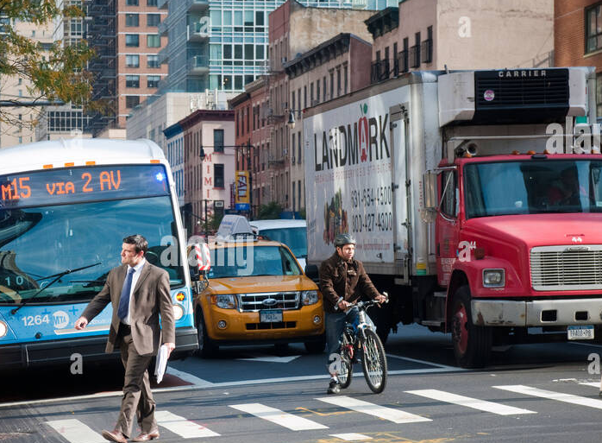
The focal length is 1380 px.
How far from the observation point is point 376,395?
52.8 feet

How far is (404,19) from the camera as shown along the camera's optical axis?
77.9 m

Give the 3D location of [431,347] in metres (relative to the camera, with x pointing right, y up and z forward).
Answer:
(2.26, -2.19, 24.07)

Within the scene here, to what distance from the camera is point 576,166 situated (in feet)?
64.8

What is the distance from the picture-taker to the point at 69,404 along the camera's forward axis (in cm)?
1658

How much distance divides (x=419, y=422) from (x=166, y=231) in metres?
5.69

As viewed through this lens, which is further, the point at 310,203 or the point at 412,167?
the point at 310,203

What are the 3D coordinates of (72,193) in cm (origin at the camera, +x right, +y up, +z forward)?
(-293, 37, 1763)

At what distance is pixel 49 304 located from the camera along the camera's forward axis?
1720cm

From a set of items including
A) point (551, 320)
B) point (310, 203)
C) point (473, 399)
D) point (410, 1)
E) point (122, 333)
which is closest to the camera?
point (122, 333)

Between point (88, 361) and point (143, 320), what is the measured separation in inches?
194

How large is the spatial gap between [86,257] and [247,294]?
4.91 m

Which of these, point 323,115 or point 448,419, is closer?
point 448,419

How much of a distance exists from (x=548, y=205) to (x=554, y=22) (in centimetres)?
3931

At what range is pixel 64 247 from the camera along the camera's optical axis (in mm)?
17436

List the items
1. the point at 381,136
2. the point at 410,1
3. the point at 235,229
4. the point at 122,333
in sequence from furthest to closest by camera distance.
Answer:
the point at 410,1, the point at 235,229, the point at 381,136, the point at 122,333

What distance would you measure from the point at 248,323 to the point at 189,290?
386 cm

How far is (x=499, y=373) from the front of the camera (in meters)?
18.5

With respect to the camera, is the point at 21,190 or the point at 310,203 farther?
the point at 310,203

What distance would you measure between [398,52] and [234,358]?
57.4 m

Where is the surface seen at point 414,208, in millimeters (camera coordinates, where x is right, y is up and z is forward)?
(1679, 188, 20684)

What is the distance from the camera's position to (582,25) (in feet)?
181

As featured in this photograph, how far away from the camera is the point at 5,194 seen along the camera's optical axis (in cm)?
1743
